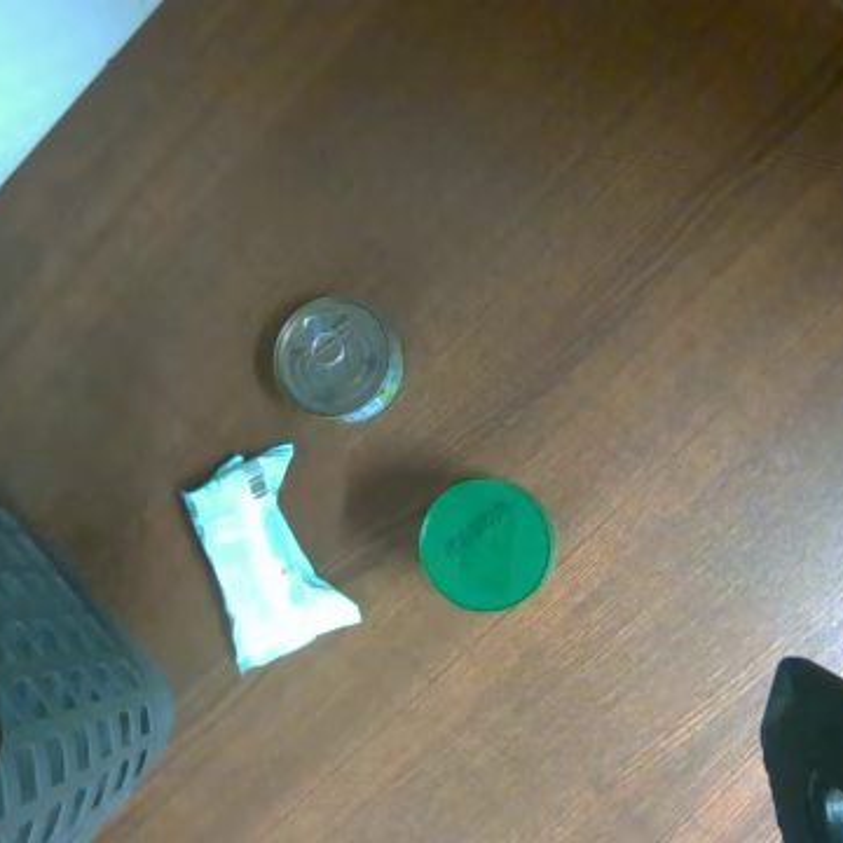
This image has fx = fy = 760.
The green-lidded jar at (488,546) is not as close as the pale mint packet at (284,607) to which side edge of the photo, left or right?
1. right
2. left
2.
To set a sponge in the same half of the image as the pale mint packet at (284,607), should the robot put it in the right or left half?
1. right
2. left
2.
